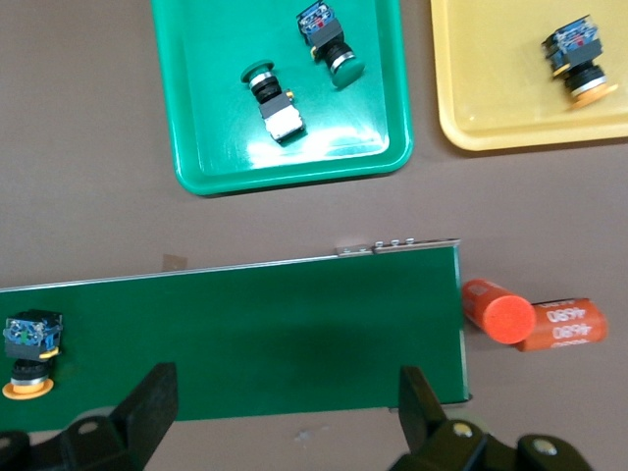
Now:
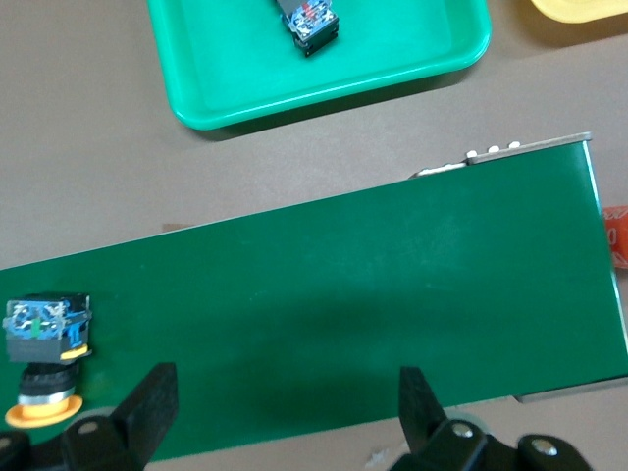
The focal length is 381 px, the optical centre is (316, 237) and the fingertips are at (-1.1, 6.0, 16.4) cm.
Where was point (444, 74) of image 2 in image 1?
[377, 173]
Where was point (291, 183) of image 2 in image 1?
[261, 235]
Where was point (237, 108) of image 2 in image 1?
[226, 179]
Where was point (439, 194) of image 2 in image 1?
[351, 271]
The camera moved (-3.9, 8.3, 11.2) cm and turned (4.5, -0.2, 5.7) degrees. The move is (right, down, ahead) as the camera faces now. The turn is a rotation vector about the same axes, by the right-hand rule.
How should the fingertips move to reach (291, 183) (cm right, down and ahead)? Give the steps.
Same point in image 1: (261, 235)
Lens distortion: small
Corrected for the turn = (261, 235) rotated by (-4.5, 0.2, -5.7) degrees = (264, 270)
Shift in y = 270 − 183 = 87 px
Pixels from centre = 270 − 237 = 33 px
Depth = (focal length × move down − pixels from centre × move ahead) ÷ shift = (381 × 8.3 − 33 × 11.2) ÷ 87 = (3162.3 − 369.6) ÷ 87 = 2792.7 ÷ 87 = 32.1 cm
Right of the camera = (x − centre x) × depth ÷ focal length = (291 − 316) × 32.1 ÷ 381 = -2.1 cm
Down from the camera = (y − centre y) × depth ÷ focal length = (183 − 237) × 32.1 ÷ 381 = -4.5 cm
Offset = (right, down, depth) − fingertips = (-2.1, -4.5, 32.1) − (-1.1, 6.0, 16.4) = (-1.0, -10.5, 15.7) cm
Between the fingers? no
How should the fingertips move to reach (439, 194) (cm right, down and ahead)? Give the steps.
Same point in image 1: (351, 271)
Lens distortion: small
Corrected for the turn = (351, 271) rotated by (-4.5, 0.2, -5.7) degrees = (357, 298)
Shift in y = 298 − 194 = 104 px
Pixels from centre = 298 − 237 = 61 px
Depth = (focal length × move down − pixels from centre × move ahead) ÷ shift = (381 × 8.3 − 61 × 11.2) ÷ 104 = (3162.3 − 683.2) ÷ 104 = 2479.1 ÷ 104 = 23.8 cm
Right of the camera = (x − centre x) × depth ÷ focal length = (439 − 316) × 23.8 ÷ 381 = 7.7 cm
Down from the camera = (y − centre y) × depth ÷ focal length = (194 − 237) × 23.8 ÷ 381 = -2.7 cm
Offset = (right, down, depth) − fingertips = (7.7, -2.7, 23.8) − (-1.1, 6.0, 16.4) = (8.8, -8.7, 7.4) cm
Between the fingers? no
